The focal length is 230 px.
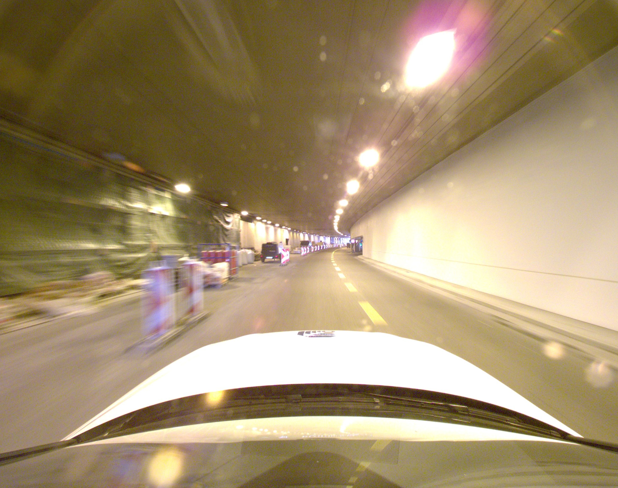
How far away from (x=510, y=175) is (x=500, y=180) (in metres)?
0.28

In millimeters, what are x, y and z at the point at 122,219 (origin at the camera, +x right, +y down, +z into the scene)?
(-7111, -846, 8607)

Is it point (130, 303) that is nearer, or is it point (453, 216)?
point (130, 303)

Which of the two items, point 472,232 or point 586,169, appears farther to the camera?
point 472,232

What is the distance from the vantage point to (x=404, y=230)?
12217 millimetres

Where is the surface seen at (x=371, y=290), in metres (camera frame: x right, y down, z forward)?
(1.87, 1.51, 7.46)

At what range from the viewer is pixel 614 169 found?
3.56 m

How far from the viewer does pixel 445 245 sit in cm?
827

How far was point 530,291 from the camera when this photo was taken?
5.00 m

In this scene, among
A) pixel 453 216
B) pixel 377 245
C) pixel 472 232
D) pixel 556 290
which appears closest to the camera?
pixel 556 290

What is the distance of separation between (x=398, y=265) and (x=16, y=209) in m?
14.4

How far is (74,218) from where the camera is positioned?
7.00m

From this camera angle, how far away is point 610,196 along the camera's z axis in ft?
11.9

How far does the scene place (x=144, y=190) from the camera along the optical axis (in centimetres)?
970

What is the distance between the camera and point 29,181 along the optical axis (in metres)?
5.80

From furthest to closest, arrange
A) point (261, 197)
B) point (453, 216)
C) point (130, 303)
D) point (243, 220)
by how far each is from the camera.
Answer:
point (243, 220) > point (261, 197) > point (453, 216) > point (130, 303)

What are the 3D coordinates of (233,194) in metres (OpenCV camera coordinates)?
(-4.70, -2.77, 13.57)

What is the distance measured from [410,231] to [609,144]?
305 inches

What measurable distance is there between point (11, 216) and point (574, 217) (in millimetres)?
11934

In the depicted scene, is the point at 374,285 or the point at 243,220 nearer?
the point at 374,285

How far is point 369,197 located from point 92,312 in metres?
13.6

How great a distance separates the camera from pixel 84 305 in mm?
5568

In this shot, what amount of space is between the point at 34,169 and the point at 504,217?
39.3ft
